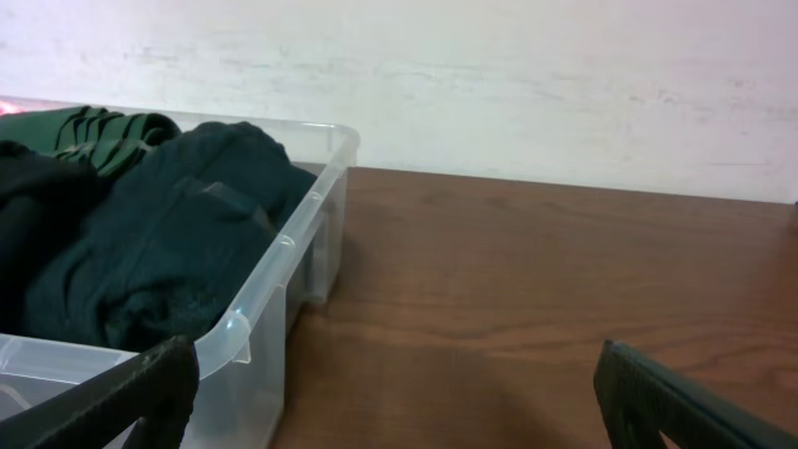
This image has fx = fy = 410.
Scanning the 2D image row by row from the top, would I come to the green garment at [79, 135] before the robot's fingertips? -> Yes.
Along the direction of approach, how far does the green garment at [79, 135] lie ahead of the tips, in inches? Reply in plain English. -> The remaining forward travel before the fingers are even with the green garment at [79, 135] is 9.5 in.
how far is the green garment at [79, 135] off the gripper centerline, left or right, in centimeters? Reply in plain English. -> The lateral offset of the green garment at [79, 135] from the gripper fingertips is 25.1 cm left.
